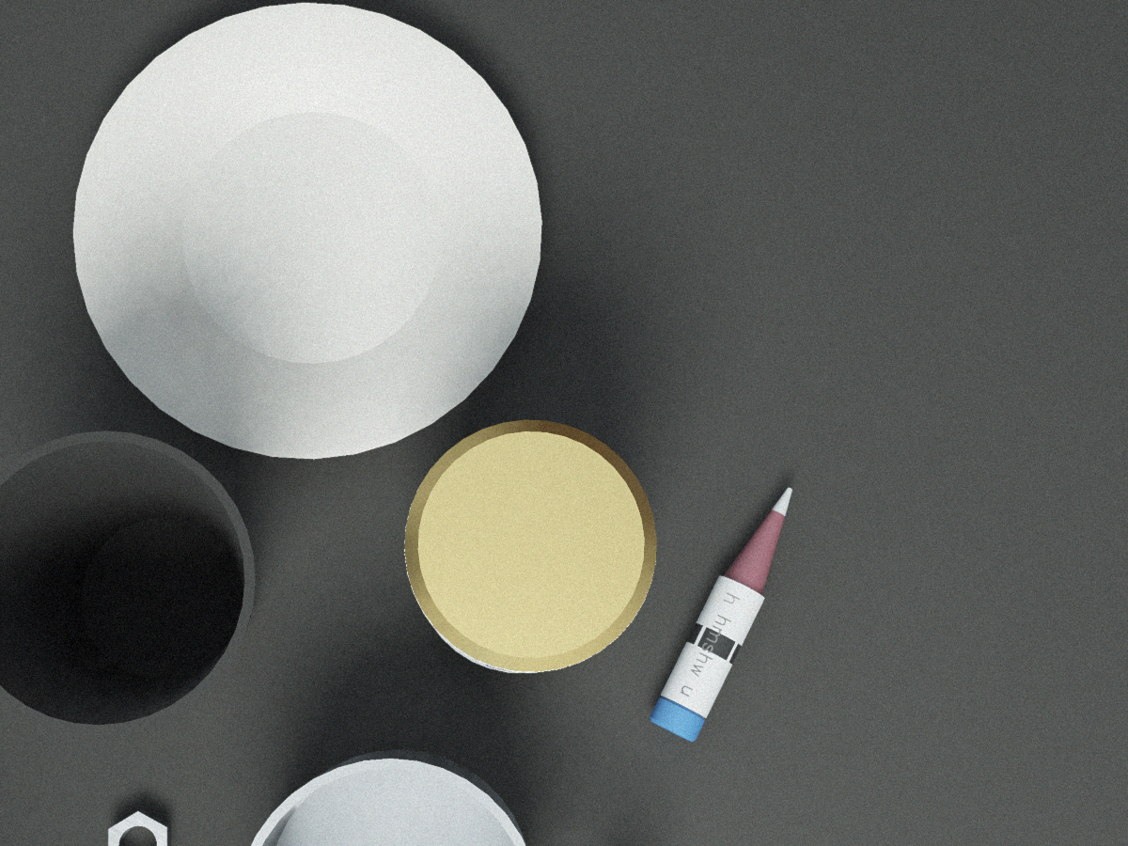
The distance from the camera to point column 418, row 754 comes out to 64cm.
The estimated distance from point column 595, row 485 to the plate at column 307, row 230 is 17cm.
Measured from the camera, the closer of the plate at column 307, row 230 and the can at column 530, row 546 is the can.
